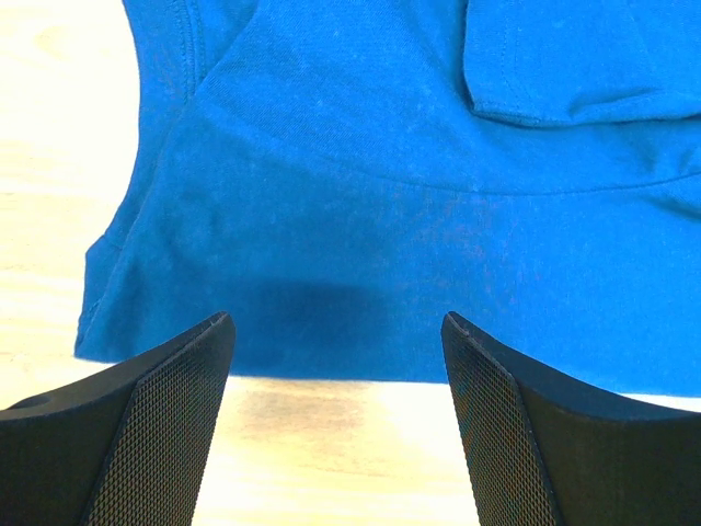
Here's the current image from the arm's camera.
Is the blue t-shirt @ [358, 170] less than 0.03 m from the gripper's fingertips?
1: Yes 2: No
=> 2
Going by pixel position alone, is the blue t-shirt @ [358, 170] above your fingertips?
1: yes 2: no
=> 1
